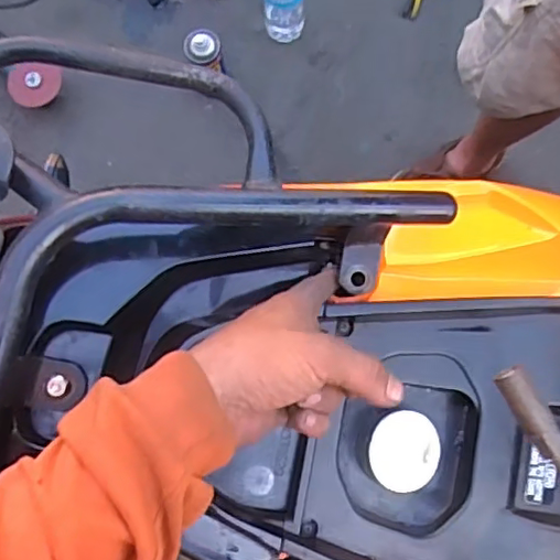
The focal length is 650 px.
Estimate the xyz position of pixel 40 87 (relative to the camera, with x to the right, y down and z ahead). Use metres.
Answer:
(-0.441, -0.354, 1.196)

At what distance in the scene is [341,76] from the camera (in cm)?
127.3

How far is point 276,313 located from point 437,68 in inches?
41.59

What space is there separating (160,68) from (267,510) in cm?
27.7

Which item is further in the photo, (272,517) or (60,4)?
(60,4)

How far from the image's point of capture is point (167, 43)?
1.282 m

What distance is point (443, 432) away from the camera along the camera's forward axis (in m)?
0.479

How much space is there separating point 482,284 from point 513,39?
371mm

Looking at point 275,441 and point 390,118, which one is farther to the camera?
point 390,118

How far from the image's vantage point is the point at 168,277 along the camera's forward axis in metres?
0.401

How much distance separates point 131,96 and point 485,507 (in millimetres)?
1007

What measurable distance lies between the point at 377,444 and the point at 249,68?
3.256 feet

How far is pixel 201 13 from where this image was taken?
126.4cm

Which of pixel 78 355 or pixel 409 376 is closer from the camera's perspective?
pixel 78 355

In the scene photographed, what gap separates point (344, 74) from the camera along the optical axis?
4.175ft

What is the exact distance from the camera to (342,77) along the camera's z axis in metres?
1.272

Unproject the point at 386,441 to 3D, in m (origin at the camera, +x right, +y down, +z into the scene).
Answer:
(0.072, 0.110, 0.443)

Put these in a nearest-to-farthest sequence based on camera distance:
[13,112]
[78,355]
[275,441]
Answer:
[78,355], [275,441], [13,112]

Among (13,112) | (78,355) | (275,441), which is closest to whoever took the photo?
(78,355)

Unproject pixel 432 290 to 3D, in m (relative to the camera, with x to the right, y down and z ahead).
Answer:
(0.107, 0.007, 0.454)

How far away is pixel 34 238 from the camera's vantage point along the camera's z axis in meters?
0.334

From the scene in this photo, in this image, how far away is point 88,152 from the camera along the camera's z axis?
4.122 ft

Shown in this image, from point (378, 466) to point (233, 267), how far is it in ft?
0.547
